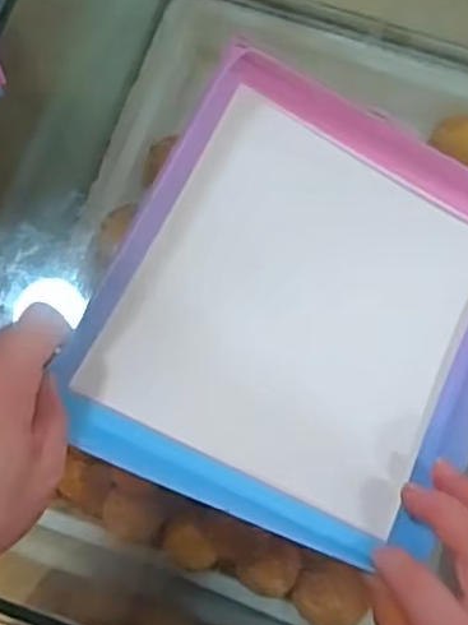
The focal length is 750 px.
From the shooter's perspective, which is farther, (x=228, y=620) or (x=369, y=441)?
(x=228, y=620)

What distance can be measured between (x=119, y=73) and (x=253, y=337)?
502mm

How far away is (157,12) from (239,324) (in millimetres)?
566

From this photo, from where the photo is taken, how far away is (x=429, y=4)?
1.571 meters

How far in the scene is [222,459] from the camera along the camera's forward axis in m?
0.429

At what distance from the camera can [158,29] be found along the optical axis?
873mm

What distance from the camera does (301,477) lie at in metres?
0.431

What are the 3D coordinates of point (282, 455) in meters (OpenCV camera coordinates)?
(0.027, 0.081, 0.432)

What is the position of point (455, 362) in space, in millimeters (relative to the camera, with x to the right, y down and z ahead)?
(129, 29, 447)

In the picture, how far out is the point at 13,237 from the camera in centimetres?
74.2

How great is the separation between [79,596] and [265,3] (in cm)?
67.7

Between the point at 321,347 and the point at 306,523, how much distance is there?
97 millimetres

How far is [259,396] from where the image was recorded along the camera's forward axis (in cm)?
43.3

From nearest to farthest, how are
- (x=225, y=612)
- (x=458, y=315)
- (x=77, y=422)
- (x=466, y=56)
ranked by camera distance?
(x=77, y=422) < (x=458, y=315) < (x=225, y=612) < (x=466, y=56)

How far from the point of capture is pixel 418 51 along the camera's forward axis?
0.871 metres

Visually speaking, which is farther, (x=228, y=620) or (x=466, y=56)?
(x=466, y=56)

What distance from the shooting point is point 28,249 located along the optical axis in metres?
0.748

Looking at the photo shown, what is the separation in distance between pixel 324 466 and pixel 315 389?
1.68 inches

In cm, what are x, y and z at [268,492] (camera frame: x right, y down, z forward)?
(1.9, 10.0, 42.7)

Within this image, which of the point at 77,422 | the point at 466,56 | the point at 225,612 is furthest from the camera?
the point at 466,56

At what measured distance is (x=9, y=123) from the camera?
2.359ft

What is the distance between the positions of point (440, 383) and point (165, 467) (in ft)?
0.546

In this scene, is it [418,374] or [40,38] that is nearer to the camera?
[418,374]
